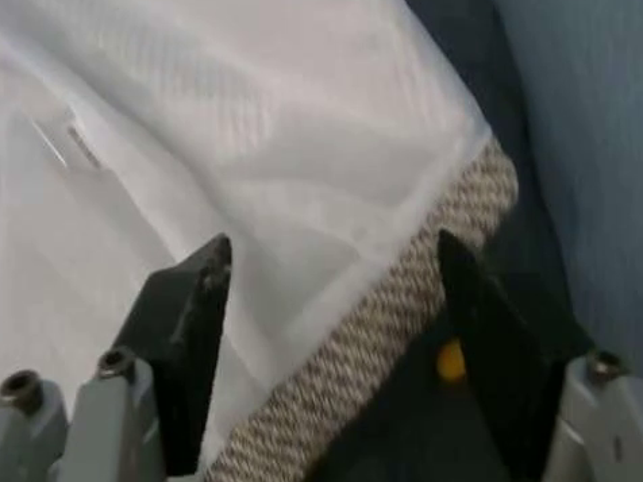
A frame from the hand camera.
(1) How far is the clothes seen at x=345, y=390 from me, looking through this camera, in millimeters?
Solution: 139 millimeters
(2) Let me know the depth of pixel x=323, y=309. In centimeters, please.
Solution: 14.3 centimeters
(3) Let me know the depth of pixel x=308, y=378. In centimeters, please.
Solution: 13.7 centimeters
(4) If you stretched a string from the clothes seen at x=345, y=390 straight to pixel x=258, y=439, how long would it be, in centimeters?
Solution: 2.9 centimeters
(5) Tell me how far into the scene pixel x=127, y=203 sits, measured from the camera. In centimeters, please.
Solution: 16.3 centimeters
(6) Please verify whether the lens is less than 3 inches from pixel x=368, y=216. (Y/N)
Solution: N
